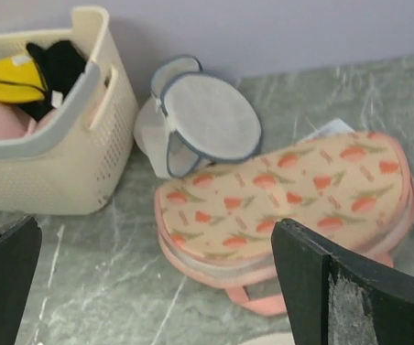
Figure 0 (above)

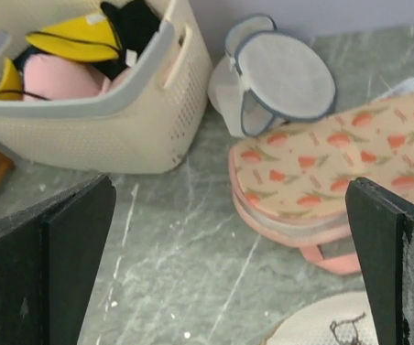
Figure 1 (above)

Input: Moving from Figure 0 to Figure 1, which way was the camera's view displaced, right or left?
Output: Left.
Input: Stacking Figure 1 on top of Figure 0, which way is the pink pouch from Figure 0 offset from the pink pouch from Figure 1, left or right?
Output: Left.
